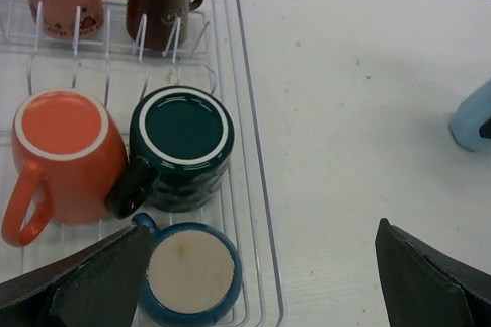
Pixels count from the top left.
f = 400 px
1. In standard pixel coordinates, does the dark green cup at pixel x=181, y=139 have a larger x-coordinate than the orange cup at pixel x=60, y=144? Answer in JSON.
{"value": "yes"}
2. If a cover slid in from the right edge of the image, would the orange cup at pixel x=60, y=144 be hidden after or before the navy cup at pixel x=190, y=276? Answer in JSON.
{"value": "after"}
